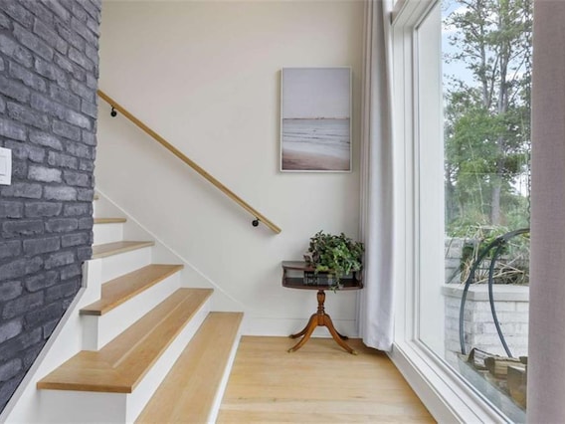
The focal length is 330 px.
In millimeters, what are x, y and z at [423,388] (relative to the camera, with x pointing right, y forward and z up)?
(710, 1683, -895)

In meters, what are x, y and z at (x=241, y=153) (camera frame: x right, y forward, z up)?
(-0.33, 2.56, 0.46)

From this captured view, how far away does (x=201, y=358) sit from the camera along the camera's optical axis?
68.7 inches

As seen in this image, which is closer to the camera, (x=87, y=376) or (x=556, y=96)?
(x=556, y=96)

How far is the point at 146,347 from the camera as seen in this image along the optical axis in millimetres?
1460

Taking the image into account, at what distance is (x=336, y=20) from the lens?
101 inches

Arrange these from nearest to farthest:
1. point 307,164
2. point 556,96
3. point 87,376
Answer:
point 556,96 → point 87,376 → point 307,164

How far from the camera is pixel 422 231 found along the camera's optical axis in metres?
2.13

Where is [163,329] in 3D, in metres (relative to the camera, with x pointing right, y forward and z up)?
(-0.62, 1.68, -0.62)

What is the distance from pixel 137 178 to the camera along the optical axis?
2.56 m

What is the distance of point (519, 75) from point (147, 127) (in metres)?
2.28

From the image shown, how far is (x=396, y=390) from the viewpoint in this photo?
5.85ft

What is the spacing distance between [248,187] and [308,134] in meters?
0.62

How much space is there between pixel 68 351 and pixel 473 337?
1.78 m

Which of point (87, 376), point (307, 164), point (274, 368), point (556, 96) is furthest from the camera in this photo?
point (307, 164)

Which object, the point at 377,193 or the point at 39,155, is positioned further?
the point at 377,193

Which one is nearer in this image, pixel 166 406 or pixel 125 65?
pixel 166 406

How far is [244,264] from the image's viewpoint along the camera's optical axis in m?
2.54

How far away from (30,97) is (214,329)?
1.64m

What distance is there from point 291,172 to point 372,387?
152cm

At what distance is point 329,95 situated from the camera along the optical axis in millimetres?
2532

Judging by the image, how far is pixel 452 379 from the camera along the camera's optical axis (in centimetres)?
164

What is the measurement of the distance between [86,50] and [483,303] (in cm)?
215
